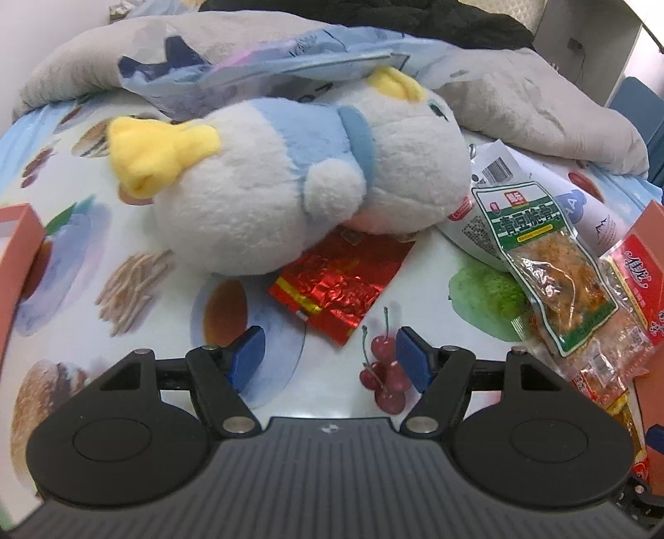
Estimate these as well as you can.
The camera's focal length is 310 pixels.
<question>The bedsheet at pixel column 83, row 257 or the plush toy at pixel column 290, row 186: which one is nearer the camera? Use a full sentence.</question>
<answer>In the comparison between the bedsheet at pixel column 83, row 257 and the plush toy at pixel column 290, row 186, the closer to the camera is the plush toy.</answer>
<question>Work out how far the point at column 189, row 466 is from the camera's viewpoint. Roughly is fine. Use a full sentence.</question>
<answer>Looking through the camera, the point at column 189, row 466 is about 4 centimetres away.</answer>
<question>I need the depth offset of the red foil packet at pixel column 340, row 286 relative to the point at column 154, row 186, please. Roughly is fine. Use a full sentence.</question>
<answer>Depth-wise, the red foil packet at pixel column 340, row 286 exceeds the point at column 154, row 186 by 6 centimetres.</answer>
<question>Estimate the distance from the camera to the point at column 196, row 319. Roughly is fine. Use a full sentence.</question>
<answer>The point at column 196, row 319 lies at roughly 17 centimetres from the camera.</answer>
